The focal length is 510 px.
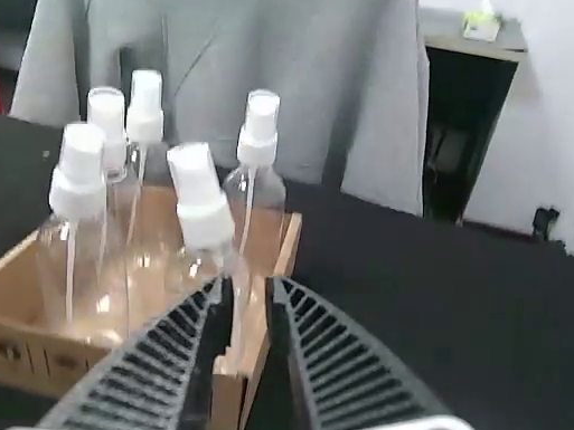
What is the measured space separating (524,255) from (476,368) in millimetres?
144

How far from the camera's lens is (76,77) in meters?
0.644

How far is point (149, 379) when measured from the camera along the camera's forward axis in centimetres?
9.1

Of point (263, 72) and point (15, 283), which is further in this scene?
point (263, 72)

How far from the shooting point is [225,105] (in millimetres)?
643

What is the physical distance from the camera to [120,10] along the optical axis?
59.5cm

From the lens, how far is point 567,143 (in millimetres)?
1395

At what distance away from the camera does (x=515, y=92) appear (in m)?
1.442

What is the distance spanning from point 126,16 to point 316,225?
1.210 feet

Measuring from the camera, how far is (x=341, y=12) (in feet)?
1.894

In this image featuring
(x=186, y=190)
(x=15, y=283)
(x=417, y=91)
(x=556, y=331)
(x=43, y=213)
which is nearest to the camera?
(x=186, y=190)

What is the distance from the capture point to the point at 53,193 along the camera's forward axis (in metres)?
0.229

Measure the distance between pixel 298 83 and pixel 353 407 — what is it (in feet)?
1.871

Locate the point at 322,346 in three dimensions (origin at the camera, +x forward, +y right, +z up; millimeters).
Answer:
(99, 7, -26)

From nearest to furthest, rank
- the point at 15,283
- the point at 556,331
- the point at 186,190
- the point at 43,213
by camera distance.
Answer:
the point at 186,190
the point at 15,283
the point at 556,331
the point at 43,213

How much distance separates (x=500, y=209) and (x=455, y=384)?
4.675ft

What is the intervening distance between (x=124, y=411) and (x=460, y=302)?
0.315 metres

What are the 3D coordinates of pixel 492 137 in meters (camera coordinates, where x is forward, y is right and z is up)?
(1.523, 0.617, 0.232)

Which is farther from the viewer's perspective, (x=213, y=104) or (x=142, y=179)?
(x=213, y=104)

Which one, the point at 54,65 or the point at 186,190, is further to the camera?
the point at 54,65

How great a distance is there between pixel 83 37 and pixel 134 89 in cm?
39.7

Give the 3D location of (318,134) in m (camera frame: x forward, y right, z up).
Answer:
(0.651, 0.040, 0.104)

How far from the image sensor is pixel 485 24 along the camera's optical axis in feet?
4.384
